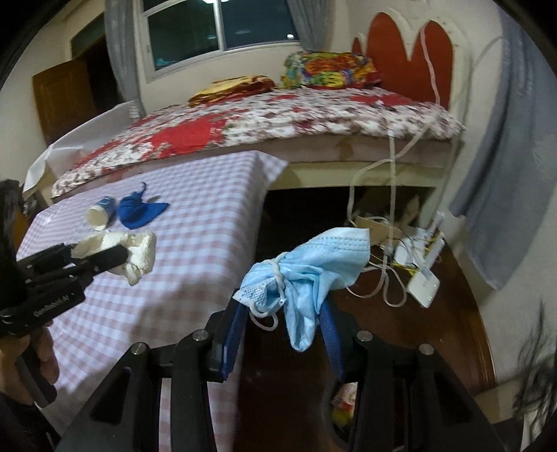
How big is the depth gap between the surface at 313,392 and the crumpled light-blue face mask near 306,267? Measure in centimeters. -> 38.0
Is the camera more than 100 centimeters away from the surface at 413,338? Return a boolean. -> false
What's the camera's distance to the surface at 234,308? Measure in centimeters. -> 9.5
